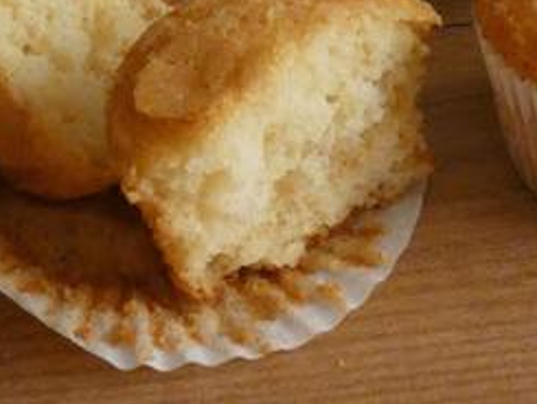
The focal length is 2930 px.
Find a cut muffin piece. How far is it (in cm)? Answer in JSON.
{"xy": [268, 117], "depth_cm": 60.0}
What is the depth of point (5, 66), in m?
0.625
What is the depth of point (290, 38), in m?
0.600
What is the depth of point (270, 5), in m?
0.608
